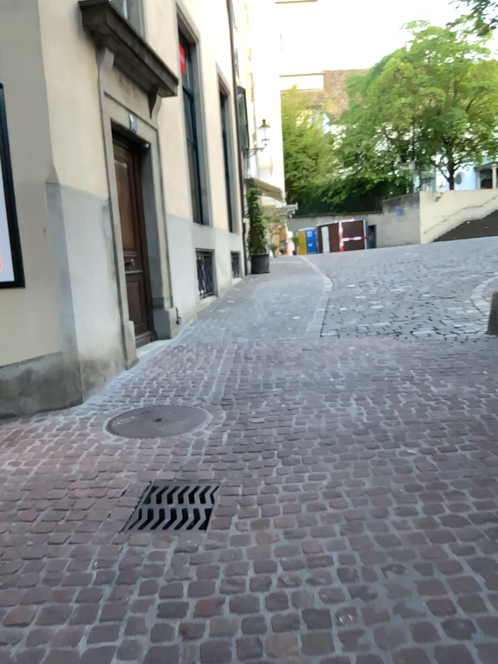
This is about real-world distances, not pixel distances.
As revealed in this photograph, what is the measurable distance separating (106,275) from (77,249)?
0.48 meters

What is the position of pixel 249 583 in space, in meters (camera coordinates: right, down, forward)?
(0.00, 0.93, 2.01)

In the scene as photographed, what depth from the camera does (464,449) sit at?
9.77ft

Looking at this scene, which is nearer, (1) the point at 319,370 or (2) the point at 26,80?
(2) the point at 26,80

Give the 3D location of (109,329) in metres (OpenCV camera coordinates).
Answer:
(-1.22, 0.04, 4.91)

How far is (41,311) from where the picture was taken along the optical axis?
424 cm

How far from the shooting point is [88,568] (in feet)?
7.18

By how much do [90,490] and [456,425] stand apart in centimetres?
212

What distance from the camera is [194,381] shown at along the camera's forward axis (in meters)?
4.80

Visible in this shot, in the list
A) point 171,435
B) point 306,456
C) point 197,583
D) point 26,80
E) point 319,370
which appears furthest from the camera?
point 319,370

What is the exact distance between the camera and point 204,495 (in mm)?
2775

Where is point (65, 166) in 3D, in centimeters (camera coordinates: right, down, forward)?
(-139, -121, 424)

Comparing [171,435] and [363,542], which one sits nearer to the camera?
[363,542]

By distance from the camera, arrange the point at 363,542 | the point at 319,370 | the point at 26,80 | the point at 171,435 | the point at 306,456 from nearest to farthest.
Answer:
the point at 363,542 → the point at 306,456 → the point at 171,435 → the point at 26,80 → the point at 319,370

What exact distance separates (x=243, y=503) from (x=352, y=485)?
538 mm

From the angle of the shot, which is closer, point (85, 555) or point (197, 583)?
point (197, 583)

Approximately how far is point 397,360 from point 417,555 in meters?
2.89

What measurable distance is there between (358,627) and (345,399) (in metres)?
2.36

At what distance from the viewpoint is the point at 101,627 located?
72.5 inches

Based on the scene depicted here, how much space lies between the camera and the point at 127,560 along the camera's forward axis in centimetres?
223

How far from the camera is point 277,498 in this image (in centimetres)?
267

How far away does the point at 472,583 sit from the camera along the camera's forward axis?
189 centimetres

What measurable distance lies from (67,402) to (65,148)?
6.39 feet
